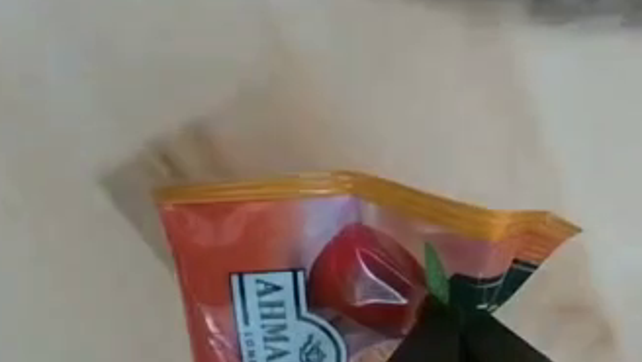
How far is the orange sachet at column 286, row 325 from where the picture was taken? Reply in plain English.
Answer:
Around 10.9 cm.
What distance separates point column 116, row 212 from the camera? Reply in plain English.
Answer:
That's 13.0 cm.
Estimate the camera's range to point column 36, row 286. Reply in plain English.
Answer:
About 13.0 cm from the camera.
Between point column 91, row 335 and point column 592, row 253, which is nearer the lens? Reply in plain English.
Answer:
Pretty sure it's point column 91, row 335.
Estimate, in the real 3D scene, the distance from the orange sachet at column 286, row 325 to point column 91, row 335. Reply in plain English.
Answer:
Approximately 5.0 cm.
